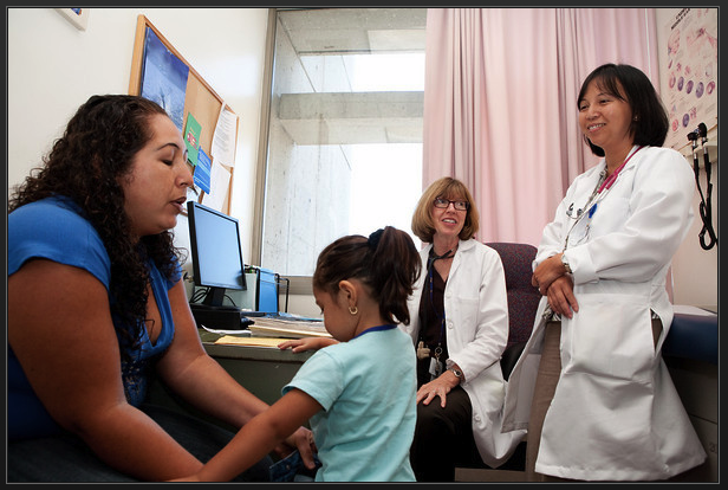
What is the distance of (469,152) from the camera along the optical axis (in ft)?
8.85

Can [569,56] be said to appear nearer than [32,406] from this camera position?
No

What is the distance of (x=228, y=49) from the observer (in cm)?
250

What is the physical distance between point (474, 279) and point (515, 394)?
450 millimetres

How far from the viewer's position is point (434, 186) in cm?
185

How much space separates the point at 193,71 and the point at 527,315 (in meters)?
1.82

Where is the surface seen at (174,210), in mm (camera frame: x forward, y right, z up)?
(890, -371, 68)

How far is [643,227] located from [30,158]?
1621mm

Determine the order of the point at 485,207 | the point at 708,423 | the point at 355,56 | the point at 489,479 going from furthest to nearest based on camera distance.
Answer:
the point at 355,56
the point at 485,207
the point at 489,479
the point at 708,423

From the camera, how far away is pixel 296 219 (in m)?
3.04

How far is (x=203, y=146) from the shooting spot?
2.21 metres

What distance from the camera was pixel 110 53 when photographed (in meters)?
1.58

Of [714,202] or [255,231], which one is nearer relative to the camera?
[714,202]

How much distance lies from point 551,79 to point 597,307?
6.48 ft

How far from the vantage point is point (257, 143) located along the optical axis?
2.97 metres

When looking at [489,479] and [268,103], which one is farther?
[268,103]

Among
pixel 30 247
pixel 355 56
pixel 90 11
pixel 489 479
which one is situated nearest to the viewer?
pixel 30 247

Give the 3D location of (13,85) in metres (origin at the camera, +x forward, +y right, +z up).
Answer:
(1.21, -0.93, 0.42)

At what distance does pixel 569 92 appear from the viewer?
2.64m

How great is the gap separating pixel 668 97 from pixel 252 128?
7.37 feet

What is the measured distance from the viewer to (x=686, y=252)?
192cm

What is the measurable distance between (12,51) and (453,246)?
5.00 ft

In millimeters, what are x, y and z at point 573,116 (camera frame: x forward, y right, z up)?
(2619, 1206, 737)
